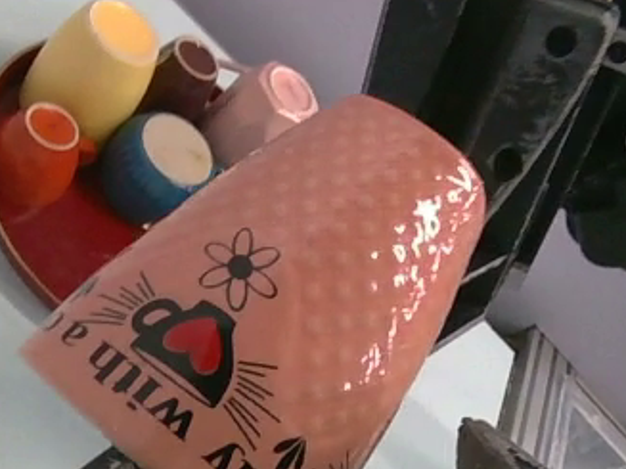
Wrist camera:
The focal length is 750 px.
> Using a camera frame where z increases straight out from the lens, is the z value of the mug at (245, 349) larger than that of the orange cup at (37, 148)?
no
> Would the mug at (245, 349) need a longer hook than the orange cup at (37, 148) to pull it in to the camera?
no
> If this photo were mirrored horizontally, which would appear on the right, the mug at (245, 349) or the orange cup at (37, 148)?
the orange cup
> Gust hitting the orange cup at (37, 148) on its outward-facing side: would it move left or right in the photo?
right
